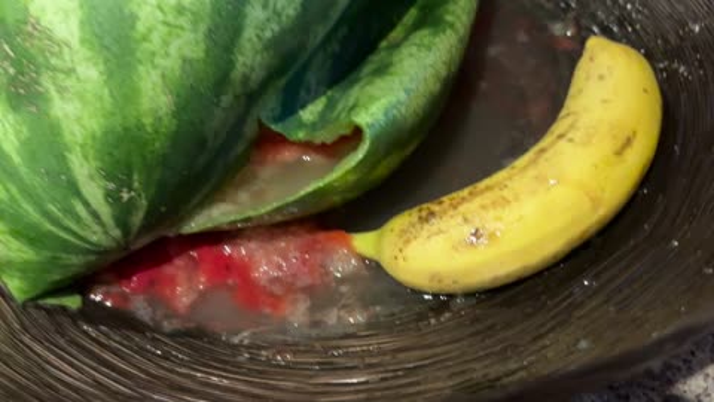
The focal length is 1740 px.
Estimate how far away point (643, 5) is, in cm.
92.8
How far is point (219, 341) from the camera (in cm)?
82.5
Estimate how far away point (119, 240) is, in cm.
79.3
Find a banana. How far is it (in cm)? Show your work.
Location: (536, 188)
Opposite edges: (408, 286), (658, 90)
Apparent size = √((658 − 408)² + (286 − 90)²) = 318 px
Actual size ≈ 15.0 cm
Distance = focal length × actual size ÷ apparent size = 1740 × 15.0 ÷ 318 = 82.1 cm
